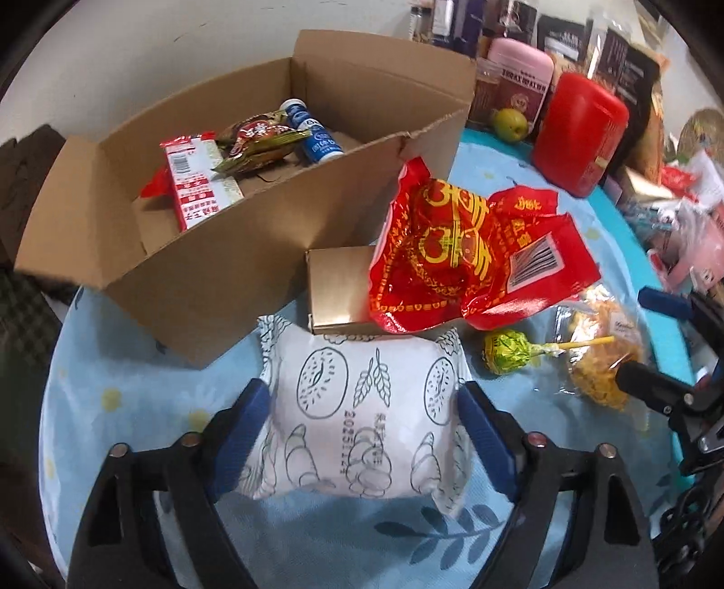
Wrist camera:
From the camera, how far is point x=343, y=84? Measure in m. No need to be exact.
The depth is 0.21m.
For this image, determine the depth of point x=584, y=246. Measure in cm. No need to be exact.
It's roughly 6cm from the lens.
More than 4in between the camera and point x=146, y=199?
yes
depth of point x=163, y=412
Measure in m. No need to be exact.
Its depth is about 0.12m.
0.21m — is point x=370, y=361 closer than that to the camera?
yes
